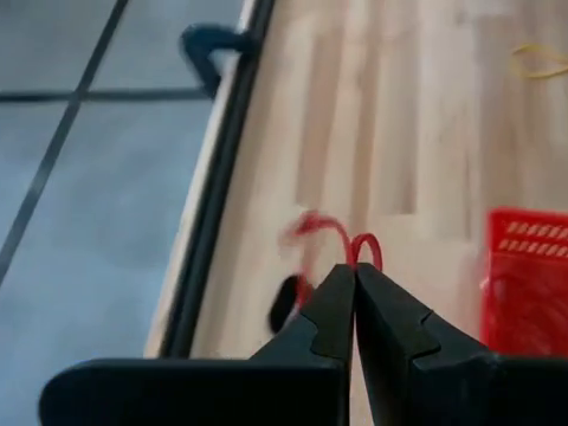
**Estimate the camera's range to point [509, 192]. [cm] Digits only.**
31.6

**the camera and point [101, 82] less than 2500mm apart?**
yes

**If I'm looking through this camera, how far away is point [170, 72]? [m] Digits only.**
1.783

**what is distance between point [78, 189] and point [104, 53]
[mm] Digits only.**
770

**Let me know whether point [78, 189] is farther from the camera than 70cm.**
yes

